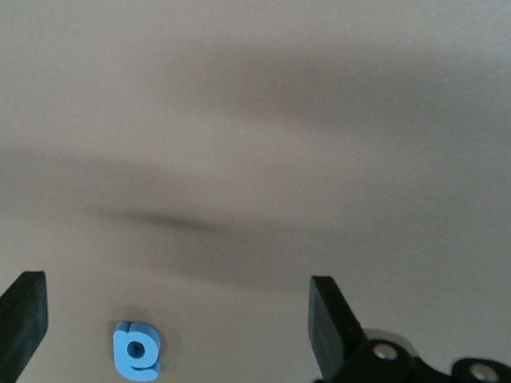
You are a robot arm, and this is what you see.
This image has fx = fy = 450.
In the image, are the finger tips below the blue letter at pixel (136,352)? No.
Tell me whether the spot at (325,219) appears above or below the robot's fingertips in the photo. In the photo, the spot at (325,219) is above the robot's fingertips.
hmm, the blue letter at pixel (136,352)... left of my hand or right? My answer: left.
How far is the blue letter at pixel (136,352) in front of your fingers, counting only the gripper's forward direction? Approx. 0.069 metres.
